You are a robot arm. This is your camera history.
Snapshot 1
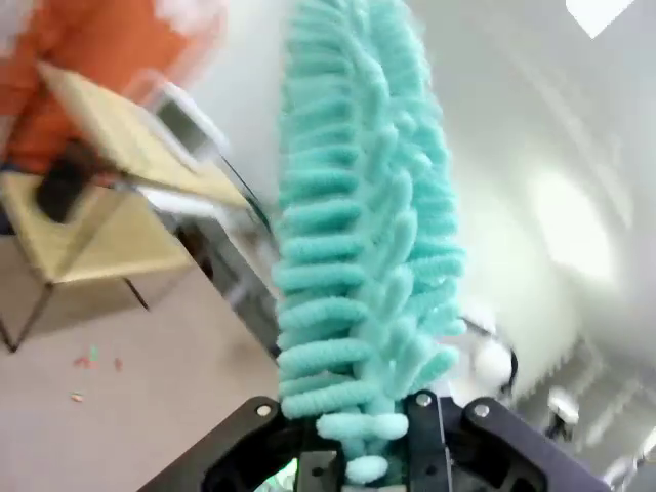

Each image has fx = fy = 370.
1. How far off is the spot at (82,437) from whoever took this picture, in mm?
416 millimetres
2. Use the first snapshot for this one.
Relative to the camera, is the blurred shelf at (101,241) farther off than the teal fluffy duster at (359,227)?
yes
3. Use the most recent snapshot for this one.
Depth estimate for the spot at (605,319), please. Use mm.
2937 millimetres
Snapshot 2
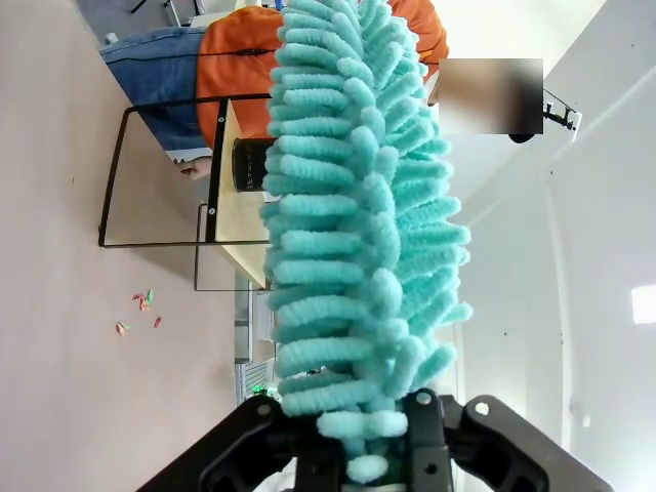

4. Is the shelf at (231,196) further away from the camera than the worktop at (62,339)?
yes
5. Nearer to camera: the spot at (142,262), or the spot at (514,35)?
the spot at (142,262)
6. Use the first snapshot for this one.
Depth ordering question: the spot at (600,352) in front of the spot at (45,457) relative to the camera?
no
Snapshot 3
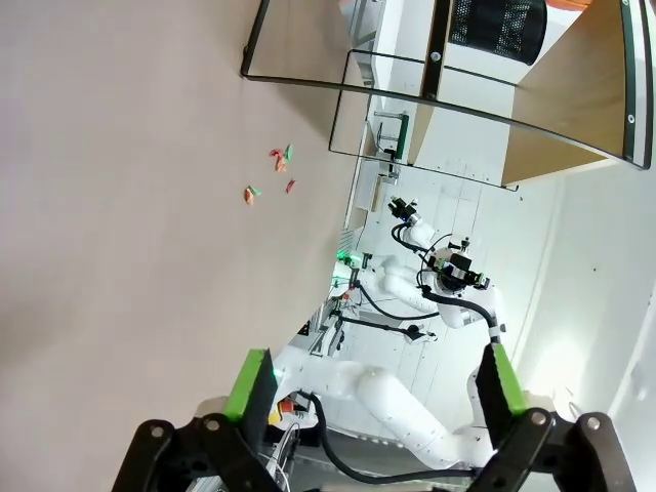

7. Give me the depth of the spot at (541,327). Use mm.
3557 millimetres
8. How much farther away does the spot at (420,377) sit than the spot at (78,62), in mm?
3614 millimetres
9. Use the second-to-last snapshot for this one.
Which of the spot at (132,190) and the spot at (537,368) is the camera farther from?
the spot at (537,368)
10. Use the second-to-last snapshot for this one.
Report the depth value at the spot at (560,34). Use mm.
2335 millimetres
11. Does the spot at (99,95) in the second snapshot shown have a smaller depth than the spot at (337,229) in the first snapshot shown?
no
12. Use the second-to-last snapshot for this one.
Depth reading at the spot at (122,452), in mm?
420 millimetres
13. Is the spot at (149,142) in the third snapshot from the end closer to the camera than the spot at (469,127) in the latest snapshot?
yes
